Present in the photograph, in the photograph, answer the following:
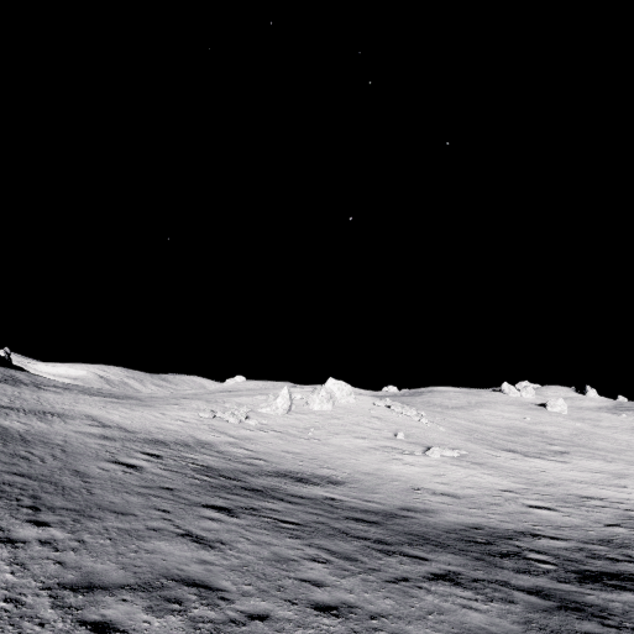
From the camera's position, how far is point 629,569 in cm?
1286

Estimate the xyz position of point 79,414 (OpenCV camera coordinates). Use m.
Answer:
(-14.92, 6.20, 24.99)

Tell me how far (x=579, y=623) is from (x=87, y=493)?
12.3 meters

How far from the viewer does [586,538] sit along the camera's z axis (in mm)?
15871

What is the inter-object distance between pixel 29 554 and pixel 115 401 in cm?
2800

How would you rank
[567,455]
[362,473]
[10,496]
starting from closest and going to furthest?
[10,496]
[362,473]
[567,455]

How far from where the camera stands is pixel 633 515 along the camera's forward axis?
20451mm

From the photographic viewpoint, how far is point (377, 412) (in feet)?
126

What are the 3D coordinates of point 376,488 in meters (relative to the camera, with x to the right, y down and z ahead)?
(3.04, 8.85, 20.53)

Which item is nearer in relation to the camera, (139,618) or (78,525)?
(139,618)

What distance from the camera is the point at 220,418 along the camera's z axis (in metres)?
31.2

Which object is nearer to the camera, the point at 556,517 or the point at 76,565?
the point at 76,565

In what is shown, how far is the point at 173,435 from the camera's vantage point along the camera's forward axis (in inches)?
950

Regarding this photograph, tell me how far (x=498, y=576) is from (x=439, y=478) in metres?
14.4

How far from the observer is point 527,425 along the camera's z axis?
51306 millimetres

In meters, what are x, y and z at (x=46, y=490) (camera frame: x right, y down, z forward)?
(-7.26, 4.67, 10.72)

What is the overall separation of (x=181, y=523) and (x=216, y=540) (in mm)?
1316

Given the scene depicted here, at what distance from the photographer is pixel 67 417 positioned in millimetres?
23498

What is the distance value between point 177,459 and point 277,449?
839 centimetres

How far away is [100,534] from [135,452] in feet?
34.8

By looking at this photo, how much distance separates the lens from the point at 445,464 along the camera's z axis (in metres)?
27.6

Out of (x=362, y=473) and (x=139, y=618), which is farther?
(x=362, y=473)

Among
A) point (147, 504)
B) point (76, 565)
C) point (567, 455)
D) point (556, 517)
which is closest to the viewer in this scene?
point (76, 565)
